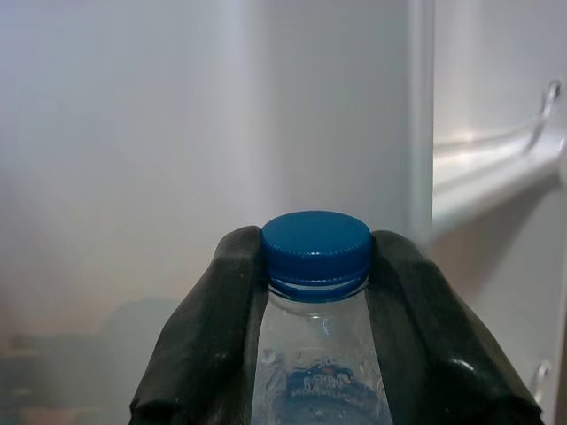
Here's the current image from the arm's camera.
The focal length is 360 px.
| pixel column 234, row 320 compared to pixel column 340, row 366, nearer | Pixel column 234, row 320 |
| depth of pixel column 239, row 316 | 6.3 cm |
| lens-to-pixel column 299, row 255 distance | 8.2 cm |
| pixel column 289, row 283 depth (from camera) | 8.6 cm |
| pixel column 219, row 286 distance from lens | 6.9 cm |
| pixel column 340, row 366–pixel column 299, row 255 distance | 3.6 cm |
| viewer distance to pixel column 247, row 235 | 9.4 cm |
